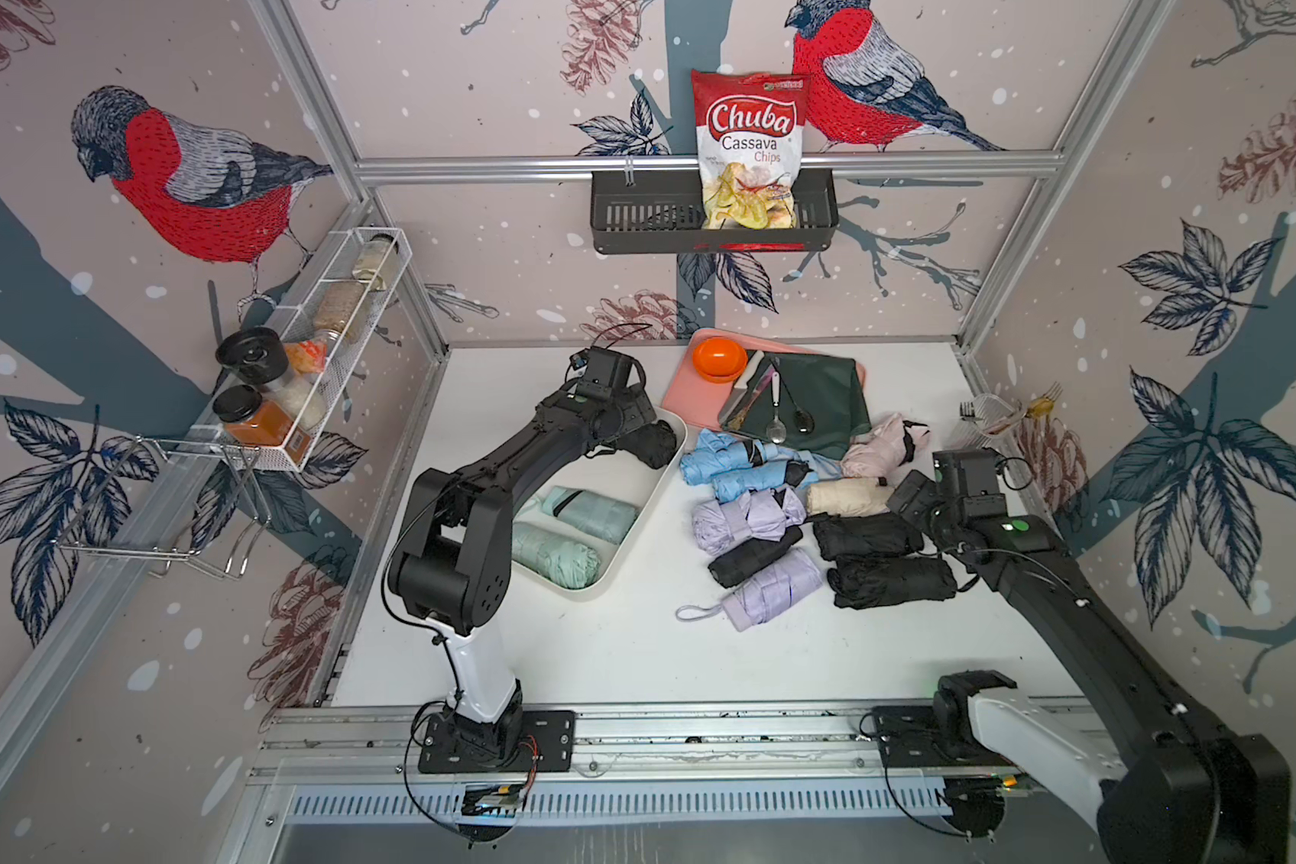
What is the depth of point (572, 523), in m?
0.94
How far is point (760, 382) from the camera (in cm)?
115.7
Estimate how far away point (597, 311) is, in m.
1.23
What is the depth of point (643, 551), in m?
0.93
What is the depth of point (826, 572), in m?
0.89
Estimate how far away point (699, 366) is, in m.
1.12
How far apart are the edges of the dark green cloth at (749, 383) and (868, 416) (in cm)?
24.0
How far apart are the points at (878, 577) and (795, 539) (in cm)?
13.3
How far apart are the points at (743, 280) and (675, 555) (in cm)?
58.9
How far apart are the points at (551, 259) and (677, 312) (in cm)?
29.3
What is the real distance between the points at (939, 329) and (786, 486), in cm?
60.8
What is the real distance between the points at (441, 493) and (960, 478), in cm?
56.1
